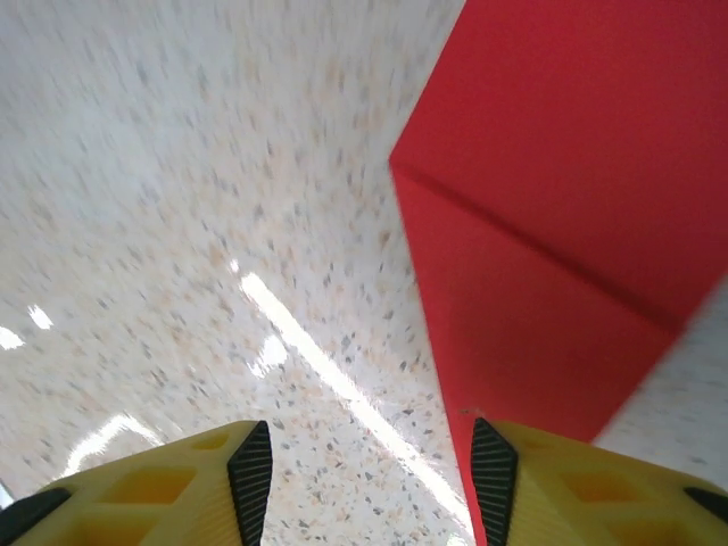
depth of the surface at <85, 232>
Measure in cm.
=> Looks like 18.4 centimetres.
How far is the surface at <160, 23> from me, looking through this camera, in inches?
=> The depth is 6.5 inches.
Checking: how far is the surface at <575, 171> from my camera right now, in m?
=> That's 0.126 metres.
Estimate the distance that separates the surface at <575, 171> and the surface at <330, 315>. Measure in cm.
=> My estimate is 8.8 centimetres.
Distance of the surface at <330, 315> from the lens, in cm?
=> I'd say 15.3 centimetres.
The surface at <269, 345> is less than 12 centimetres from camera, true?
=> no
